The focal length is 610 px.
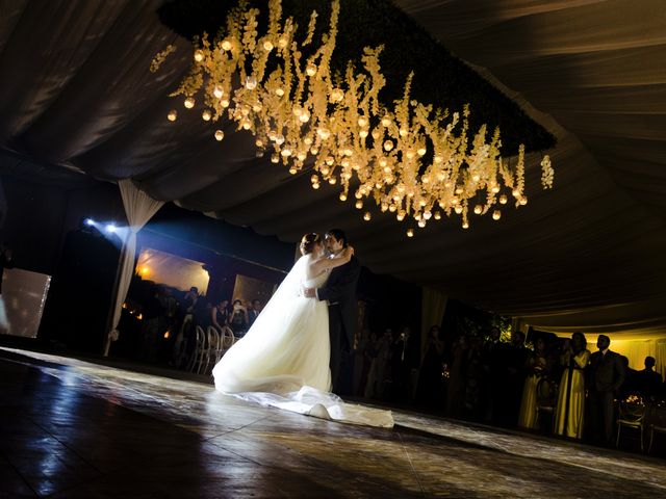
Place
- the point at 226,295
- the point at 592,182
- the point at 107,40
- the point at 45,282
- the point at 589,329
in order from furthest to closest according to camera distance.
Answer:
the point at 589,329
the point at 226,295
the point at 45,282
the point at 592,182
the point at 107,40

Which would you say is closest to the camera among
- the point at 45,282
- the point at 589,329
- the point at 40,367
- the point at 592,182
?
the point at 40,367

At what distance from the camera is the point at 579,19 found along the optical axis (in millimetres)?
4117

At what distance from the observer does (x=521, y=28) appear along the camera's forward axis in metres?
4.40

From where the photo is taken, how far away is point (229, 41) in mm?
5195

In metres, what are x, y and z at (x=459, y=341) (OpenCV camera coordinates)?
(2.17, 1.58, 10.55)

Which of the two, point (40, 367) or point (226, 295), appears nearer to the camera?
point (40, 367)

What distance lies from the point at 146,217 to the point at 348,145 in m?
4.63

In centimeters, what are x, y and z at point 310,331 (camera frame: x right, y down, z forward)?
(-18, 67, 505)

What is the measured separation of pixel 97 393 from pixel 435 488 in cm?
188

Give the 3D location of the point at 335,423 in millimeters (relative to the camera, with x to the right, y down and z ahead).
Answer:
(15, 1023, 3604)

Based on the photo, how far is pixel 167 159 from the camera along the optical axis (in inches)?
334

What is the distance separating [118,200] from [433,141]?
6.65 meters

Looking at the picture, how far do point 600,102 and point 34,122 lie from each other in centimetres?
656

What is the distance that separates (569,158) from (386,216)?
3.41m

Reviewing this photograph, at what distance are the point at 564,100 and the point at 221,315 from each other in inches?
271

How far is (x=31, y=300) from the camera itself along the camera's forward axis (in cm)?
949

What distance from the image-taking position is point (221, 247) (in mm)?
12172

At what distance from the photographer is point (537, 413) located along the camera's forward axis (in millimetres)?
9219

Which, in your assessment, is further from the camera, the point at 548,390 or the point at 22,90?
the point at 548,390

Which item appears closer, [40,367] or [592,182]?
[40,367]

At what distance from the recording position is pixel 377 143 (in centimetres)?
684

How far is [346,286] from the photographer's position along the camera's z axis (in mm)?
5105
